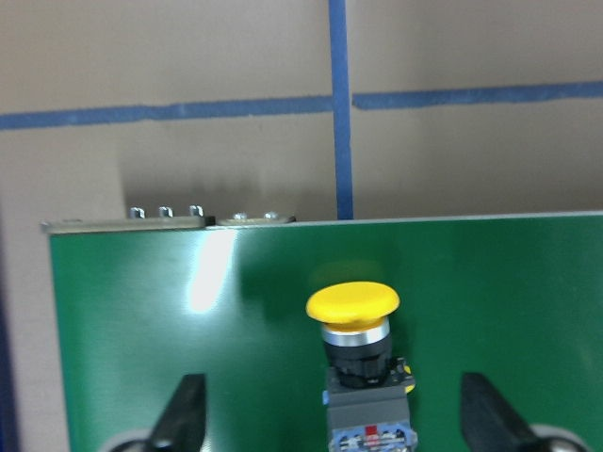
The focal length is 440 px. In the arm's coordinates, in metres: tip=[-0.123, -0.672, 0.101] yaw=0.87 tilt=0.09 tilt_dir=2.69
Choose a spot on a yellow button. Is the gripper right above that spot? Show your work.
Yellow button: at (356, 305)
Where the gripper would land: (334, 355)
Gap right in the image ~ 0.010 m
Gap up in the image ~ 0.023 m
Image right, in the arm's axes = (cos(yaw), sin(yaw)) = (cos(0.87), sin(0.87)) = (0.645, 0.764)
Image up, in the arm's axes = (-sin(yaw), cos(yaw)) = (-0.764, 0.645)
Move = gap right * image right + gap up * image up = 0.010 * (0.645, 0.764) + 0.023 * (-0.764, 0.645) = (-0.011, 0.022) m
New position = tip + move = (-0.123, -0.672) + (-0.011, 0.022) = (-0.134, -0.650) m
Length of the move = sqrt((-0.011)**2 + 0.022**2) = 0.025 m
Lined up (within 0.02 m)? 0.025 >= 0.02, so no
